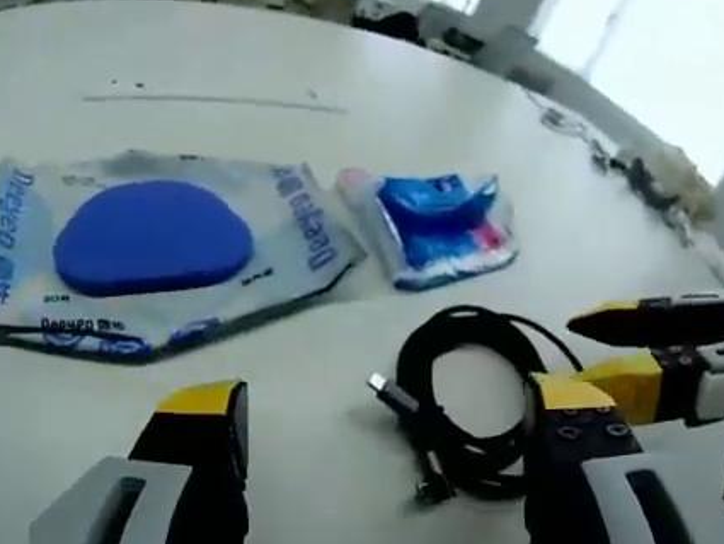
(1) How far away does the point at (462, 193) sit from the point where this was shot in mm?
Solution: 305
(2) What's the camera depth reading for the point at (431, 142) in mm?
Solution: 395
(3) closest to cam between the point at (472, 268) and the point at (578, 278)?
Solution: point at (472, 268)
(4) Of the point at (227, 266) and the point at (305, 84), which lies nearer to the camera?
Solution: point at (227, 266)
